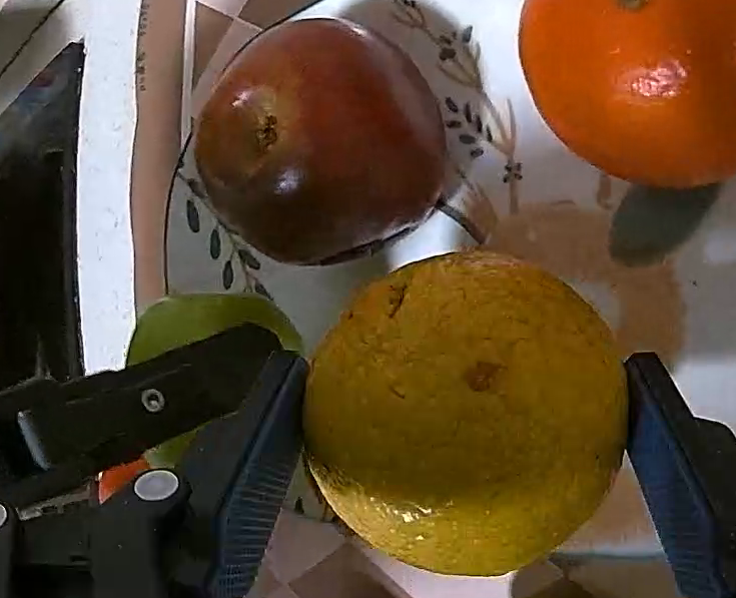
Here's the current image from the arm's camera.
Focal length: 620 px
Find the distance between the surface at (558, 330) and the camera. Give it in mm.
94 millimetres
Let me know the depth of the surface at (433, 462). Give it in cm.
9.1 centimetres
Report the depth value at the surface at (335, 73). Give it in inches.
5.0 inches
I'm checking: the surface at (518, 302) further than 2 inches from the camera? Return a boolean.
true
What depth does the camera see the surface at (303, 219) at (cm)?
14.2 centimetres
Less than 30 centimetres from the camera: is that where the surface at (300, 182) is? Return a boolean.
true
